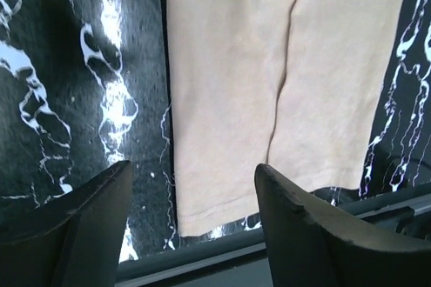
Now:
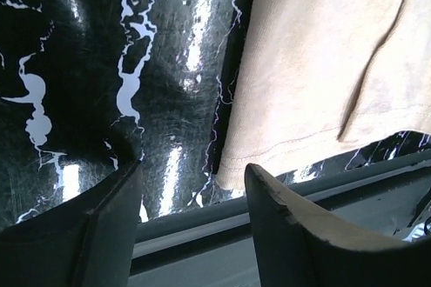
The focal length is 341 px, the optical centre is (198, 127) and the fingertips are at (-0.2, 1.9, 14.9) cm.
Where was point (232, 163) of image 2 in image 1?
[183, 219]
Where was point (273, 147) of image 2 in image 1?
[210, 207]
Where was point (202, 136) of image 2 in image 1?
[162, 205]
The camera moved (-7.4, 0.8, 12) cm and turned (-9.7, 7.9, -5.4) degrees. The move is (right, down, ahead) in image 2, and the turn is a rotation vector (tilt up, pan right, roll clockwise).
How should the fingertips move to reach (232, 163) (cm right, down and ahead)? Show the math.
Match in image 1: (183, 219)
Lens distortion: small
Without the rotation = (183, 219) rotated by (9.7, -7.9, 5.4) degrees = (131, 156)
Disparity in x = 131 − 232 = -101 px
Pixels from centre = 131 − 198 = -67 px
Depth = (focal length × move right − pixels from centre × move ahead) ÷ disparity = (341 × (-7.4) − (-67) × 12) ÷ (-101) = (-2523.4 − (-804)) ÷ (-101) = -1719.4 ÷ (-101) = 17.0 cm
Right of the camera = (x − centre x) × depth ÷ focal length = (232 − 198) × 17.0 ÷ 341 = 1.7 cm
Down from the camera = (y − centre y) × depth ÷ focal length = (163 − 127) × 17.0 ÷ 341 = 1.8 cm
Offset = (right, down, depth) − fingertips = (1.7, 1.8, 17.0) − (-0.2, 1.9, 14.9) = (1.9, -0.1, 2.1) cm
If I closed now, would that point be between the fingertips? maybe
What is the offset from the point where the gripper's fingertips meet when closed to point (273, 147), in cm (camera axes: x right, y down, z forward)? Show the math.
Match in image 1: (210, 207)
Lens distortion: small
Without the rotation = (210, 207) rotated by (9.7, -7.9, 5.4) degrees = (158, 147)
Disparity in x = 158 − 273 = -115 px
Pixels from centre = 158 − 198 = -40 px
Depth = (focal length × move right − pixels from centre × move ahead) ÷ disparity = (341 × (-7.4) − (-40) × 12) ÷ (-115) = (-2523.4 − (-480)) ÷ (-115) = -2043.4 ÷ (-115) = 17.8 cm
Right of the camera = (x − centre x) × depth ÷ focal length = (273 − 198) × 17.8 ÷ 341 = 3.9 cm
Down from the camera = (y − centre y) × depth ÷ focal length = (147 − 127) × 17.8 ÷ 341 = 1.0 cm
Offset = (right, down, depth) − fingertips = (3.9, 1.0, 17.8) − (-0.2, 1.9, 14.9) = (4.1, -0.9, 2.9) cm
If I closed now, would that point be between the fingertips? no
